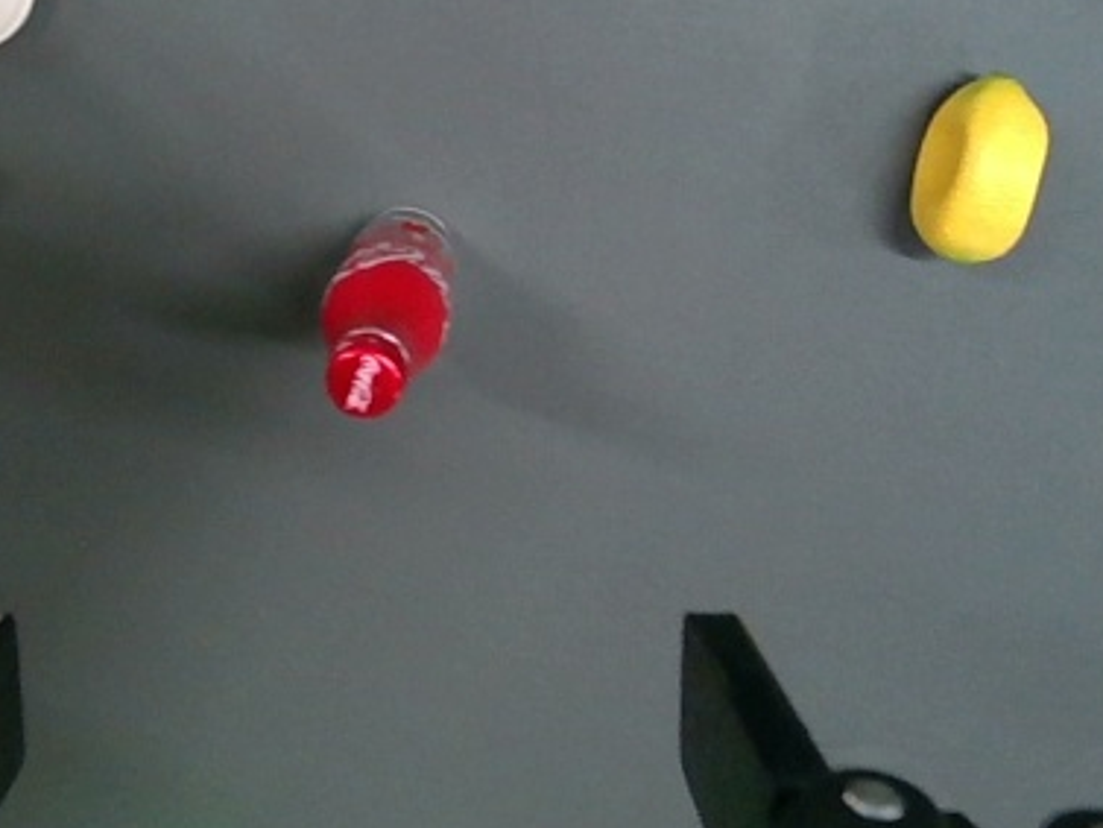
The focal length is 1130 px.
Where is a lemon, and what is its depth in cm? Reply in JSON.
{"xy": [981, 168], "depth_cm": 49.7}
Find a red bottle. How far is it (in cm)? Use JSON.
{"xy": [390, 317], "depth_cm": 42.3}
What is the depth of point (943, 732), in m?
0.611
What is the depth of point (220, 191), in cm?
57.4
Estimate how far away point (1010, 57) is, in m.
0.532
